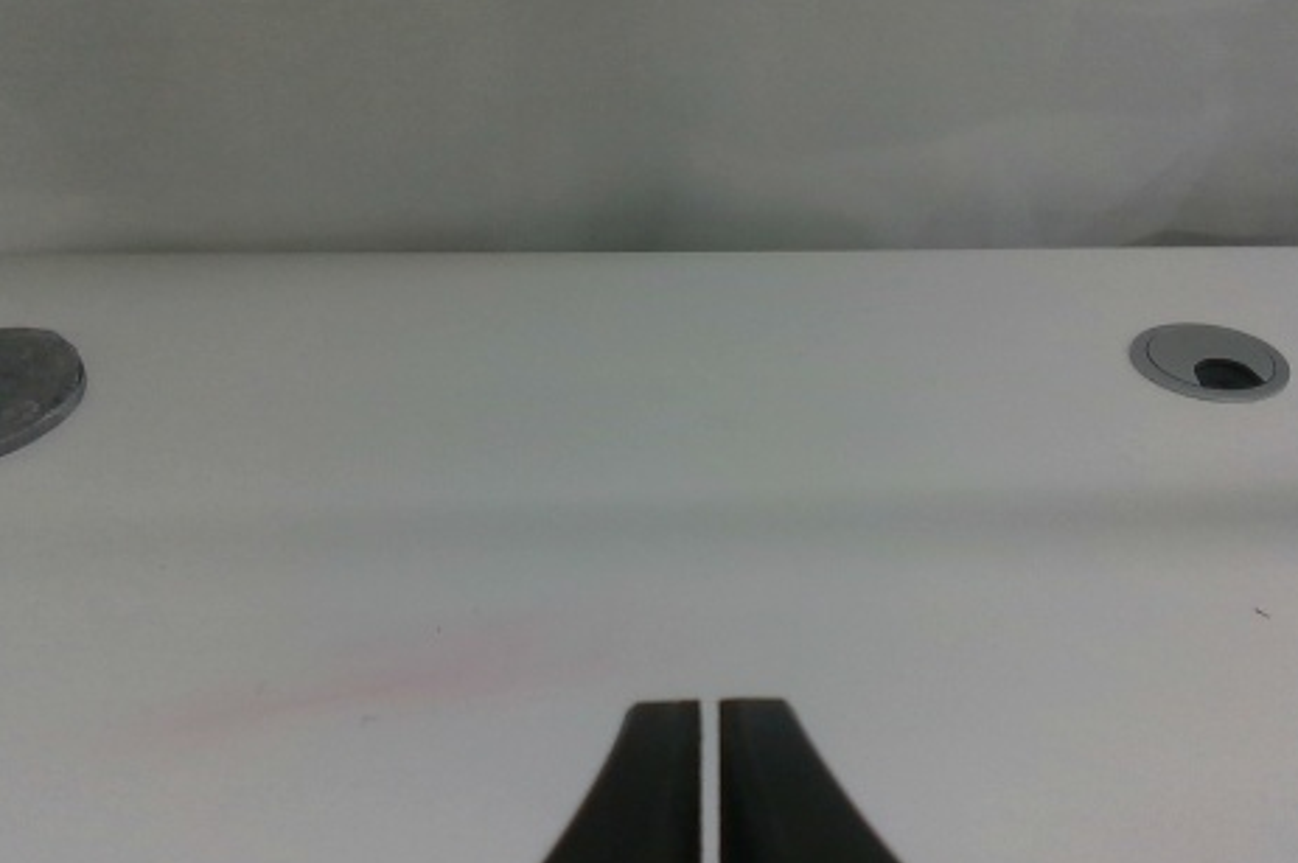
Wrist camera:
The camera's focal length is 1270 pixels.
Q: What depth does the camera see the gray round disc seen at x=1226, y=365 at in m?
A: 0.496 m
